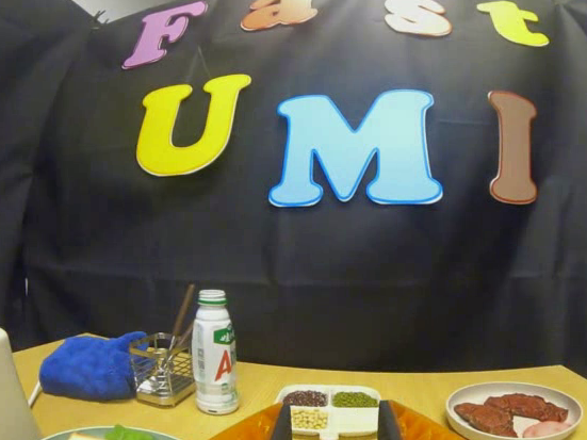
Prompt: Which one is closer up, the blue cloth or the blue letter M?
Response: The blue cloth is closer.

